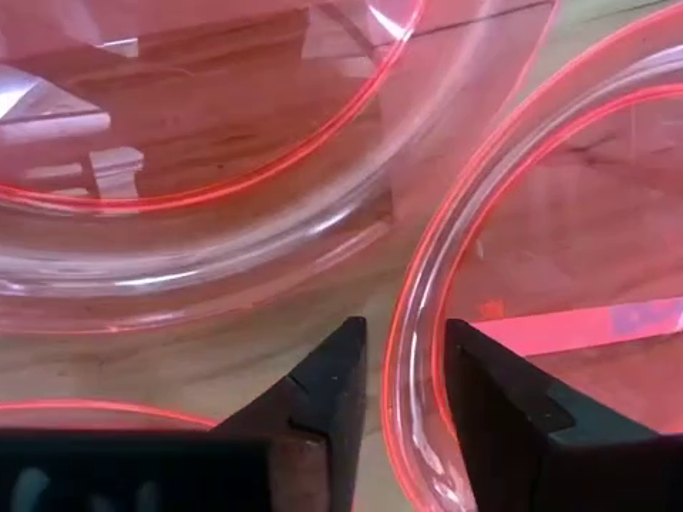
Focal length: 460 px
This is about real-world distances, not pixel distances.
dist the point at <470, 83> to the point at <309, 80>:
33 mm
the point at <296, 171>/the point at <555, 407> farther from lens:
the point at <296, 171>
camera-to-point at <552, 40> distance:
95 mm
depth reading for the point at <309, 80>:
86 mm
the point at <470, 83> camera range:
92 mm
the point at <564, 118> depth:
102 mm
